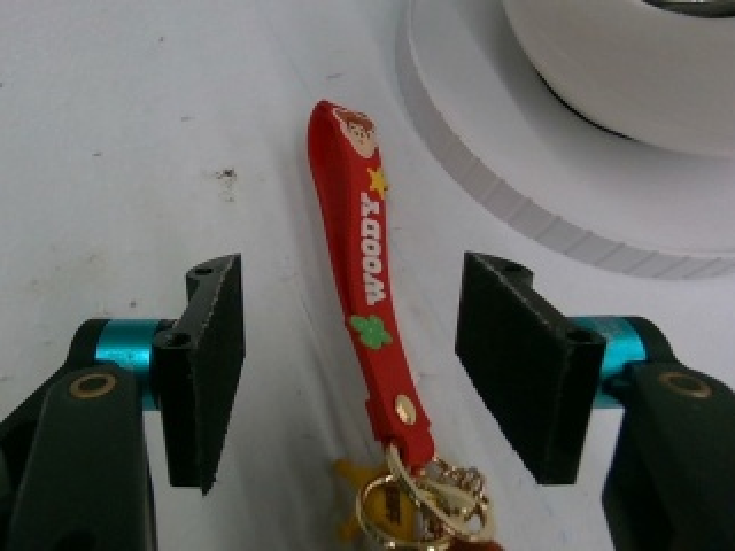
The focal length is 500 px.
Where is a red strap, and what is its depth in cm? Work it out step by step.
Pixel: (343, 150)
Edges: (334, 106), (411, 468)
Size in pixels = √((411 - 334)² + (468 - 106)²) = 370 px
Real size ≈ 10.2 cm
Distance from the camera = focal length · real size / size in pixels = 500 · 10.2 / 370 = 13.8 cm
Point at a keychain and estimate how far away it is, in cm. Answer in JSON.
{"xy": [442, 487], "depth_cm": 11.2}
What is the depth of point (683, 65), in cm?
11.2
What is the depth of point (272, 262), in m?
0.151
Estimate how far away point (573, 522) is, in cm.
12.9
